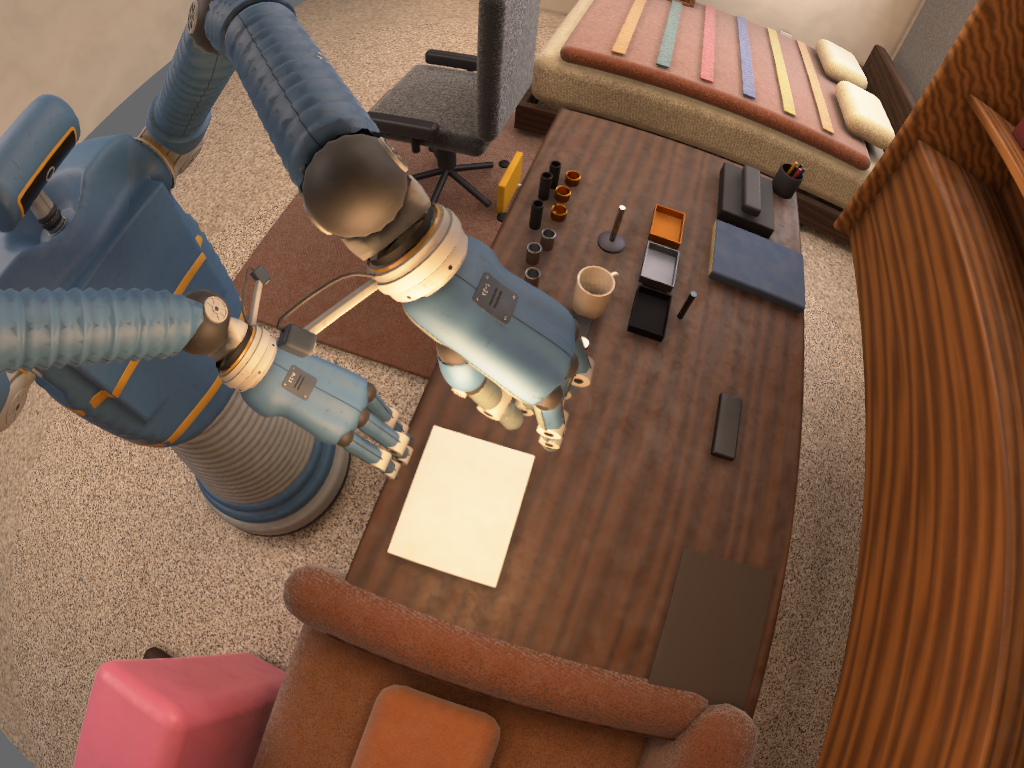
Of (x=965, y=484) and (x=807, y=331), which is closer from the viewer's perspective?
(x=965, y=484)

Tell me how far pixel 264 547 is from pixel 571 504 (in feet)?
4.007

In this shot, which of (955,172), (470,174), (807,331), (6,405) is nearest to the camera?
(6,405)

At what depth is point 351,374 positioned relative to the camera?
0.665 m

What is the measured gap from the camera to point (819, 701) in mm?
1434

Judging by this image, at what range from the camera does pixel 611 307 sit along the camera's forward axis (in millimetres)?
1219

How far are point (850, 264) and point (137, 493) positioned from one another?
373.2cm

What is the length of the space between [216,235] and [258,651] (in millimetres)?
1960

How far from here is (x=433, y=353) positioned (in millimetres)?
1955

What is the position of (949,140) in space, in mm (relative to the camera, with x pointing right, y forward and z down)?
(1319, 994, -734)

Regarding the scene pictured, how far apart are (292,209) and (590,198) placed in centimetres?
162.2

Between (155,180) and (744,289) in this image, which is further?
(744,289)

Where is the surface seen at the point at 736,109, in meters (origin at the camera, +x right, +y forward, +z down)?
(1.100, 2.062, -1.345)

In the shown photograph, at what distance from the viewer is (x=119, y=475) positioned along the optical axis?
164.9 centimetres

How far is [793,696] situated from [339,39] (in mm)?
4857

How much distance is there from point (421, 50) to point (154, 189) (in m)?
3.141

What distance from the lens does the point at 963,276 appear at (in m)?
0.825

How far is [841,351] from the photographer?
2.136 meters

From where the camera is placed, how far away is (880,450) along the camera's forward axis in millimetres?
1037

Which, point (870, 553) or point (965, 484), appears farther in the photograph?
point (870, 553)

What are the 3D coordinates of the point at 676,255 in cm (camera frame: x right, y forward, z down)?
(44.6, 129.6, -34.9)

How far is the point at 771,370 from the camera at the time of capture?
46.21 inches

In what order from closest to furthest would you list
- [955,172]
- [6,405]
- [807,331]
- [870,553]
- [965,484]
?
[6,405]
[965,484]
[870,553]
[955,172]
[807,331]
